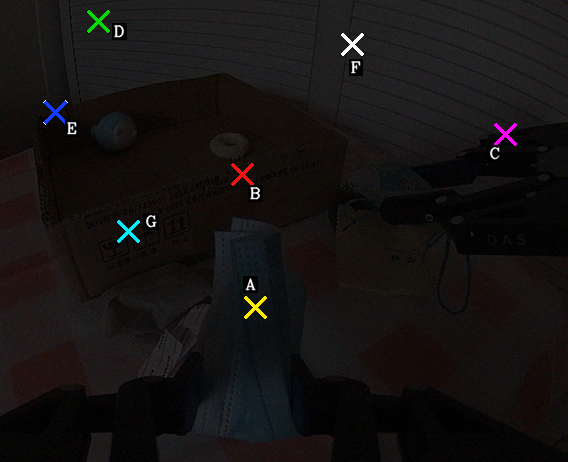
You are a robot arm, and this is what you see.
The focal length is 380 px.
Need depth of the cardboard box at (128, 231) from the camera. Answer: 245 millimeters.
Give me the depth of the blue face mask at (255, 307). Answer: 126 millimeters.
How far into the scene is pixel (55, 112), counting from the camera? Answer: 371 millimeters.
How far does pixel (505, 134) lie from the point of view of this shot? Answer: 238 millimeters.
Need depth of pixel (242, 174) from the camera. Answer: 281 millimeters.
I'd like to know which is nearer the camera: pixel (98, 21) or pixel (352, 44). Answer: Pixel (352, 44).
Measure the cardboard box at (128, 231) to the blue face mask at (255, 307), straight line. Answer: 155 millimeters.
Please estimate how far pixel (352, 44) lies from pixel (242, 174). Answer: 349 millimeters.
